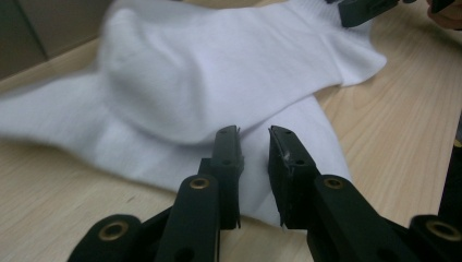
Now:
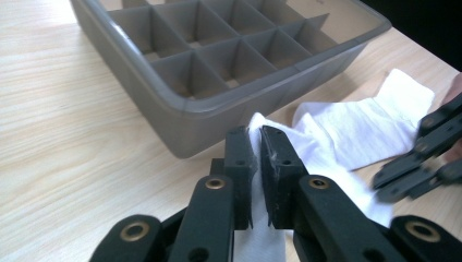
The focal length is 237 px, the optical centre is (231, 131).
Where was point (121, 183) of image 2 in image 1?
out of view
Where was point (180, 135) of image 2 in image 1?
out of view
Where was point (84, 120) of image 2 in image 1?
out of view
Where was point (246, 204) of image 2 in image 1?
on the gripper
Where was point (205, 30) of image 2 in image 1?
out of view
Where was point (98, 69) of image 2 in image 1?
out of view
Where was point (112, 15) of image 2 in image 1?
out of view
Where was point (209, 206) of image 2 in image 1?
on the gripper
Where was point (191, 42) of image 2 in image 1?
out of view
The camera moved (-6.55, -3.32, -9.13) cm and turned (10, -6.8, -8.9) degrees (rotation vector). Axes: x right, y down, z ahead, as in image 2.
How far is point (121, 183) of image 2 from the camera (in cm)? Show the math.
In image 1: out of view, so can't triangulate
Depth ≈ 17.7 cm
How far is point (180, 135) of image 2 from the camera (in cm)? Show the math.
In image 1: out of view, so can't triangulate
Depth ≈ 16.7 cm
